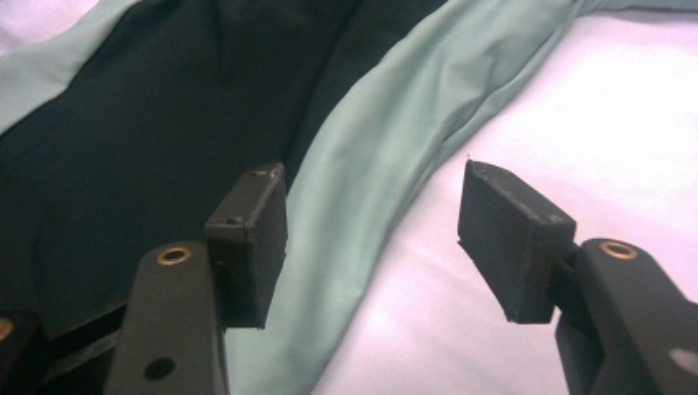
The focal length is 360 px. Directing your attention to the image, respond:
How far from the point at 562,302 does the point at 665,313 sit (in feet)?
0.062

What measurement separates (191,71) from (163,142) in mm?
48

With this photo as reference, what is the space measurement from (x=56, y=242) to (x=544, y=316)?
235mm

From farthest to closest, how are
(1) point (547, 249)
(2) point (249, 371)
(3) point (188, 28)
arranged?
(3) point (188, 28)
(2) point (249, 371)
(1) point (547, 249)

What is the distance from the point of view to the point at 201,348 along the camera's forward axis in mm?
52

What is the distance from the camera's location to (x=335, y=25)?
192 millimetres

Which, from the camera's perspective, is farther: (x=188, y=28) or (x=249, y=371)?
(x=188, y=28)

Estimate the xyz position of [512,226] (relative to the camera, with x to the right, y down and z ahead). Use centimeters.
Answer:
(3.7, 0.7, 8.0)

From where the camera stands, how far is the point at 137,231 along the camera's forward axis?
0.608 feet

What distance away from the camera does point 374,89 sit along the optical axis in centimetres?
16.4

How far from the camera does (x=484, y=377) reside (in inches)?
5.10

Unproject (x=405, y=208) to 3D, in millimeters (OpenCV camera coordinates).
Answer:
(25, 5, 157)

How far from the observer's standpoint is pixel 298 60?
0.194m

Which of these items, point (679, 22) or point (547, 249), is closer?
point (547, 249)

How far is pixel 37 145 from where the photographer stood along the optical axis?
0.715 feet

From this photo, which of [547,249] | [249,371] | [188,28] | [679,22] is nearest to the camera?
[547,249]

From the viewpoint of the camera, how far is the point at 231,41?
0.704 ft

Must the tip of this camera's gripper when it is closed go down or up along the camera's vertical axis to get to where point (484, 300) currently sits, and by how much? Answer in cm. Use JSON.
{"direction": "down", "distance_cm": 3.4}

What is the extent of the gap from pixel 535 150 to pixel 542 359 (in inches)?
3.40

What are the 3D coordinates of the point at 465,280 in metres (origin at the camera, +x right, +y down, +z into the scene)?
(0.047, 0.034, 0.144)

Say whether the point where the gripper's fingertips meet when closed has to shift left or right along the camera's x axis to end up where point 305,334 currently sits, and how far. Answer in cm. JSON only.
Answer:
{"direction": "left", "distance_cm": 2.6}

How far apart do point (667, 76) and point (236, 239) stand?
195 millimetres

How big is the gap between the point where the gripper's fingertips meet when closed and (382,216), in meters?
0.042

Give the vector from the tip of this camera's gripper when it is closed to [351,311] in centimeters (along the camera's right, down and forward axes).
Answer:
(-0.8, 4.0, 3.3)

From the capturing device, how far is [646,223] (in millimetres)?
137

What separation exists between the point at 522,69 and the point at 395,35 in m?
0.062
